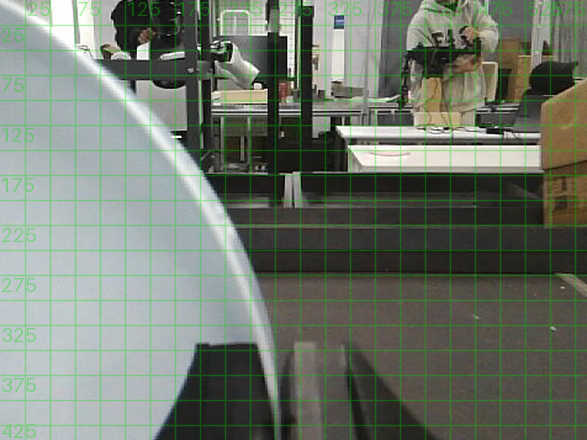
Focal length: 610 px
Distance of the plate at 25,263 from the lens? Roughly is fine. From where the picture was taken, the plate at 25,263 is about 149 millimeters away.
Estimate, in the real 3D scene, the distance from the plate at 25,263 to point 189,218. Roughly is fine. From the plate at 25,263 to point 189,218 it is 54 millimeters.
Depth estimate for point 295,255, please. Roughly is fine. Point 295,255 has a depth from the camera of 1044 millimeters.
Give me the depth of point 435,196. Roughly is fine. Point 435,196 has a depth from the camera of 1949 millimeters.
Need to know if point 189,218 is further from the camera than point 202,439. Yes.
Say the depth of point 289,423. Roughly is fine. Measured from the camera, point 289,423 is 86 millimeters away.
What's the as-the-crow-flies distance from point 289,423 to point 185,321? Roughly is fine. Taking depth into account, point 289,423 and point 185,321 are 61 millimeters apart.
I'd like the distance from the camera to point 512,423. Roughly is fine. The distance from the camera to point 512,423 is 631 millimeters.
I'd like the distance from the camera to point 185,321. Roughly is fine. The range from the camera to point 185,321 is 142 millimeters.
